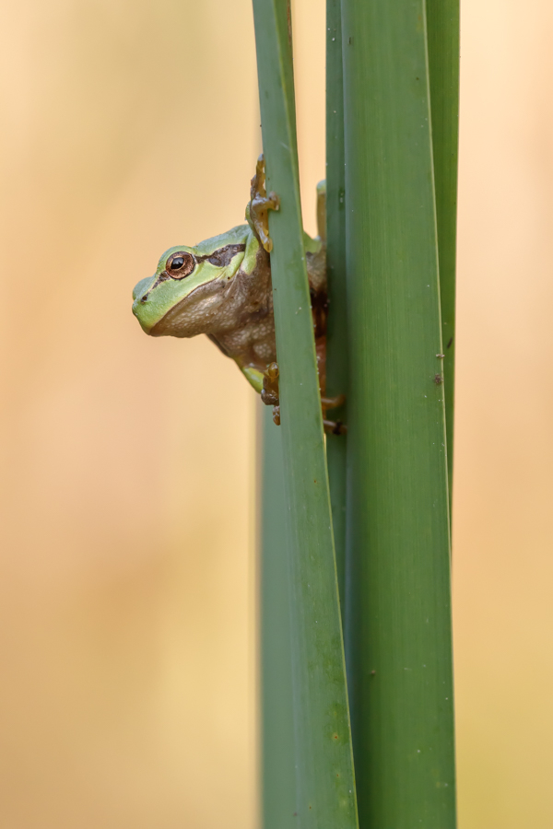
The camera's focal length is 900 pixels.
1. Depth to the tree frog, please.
Depth: 0.115 meters.
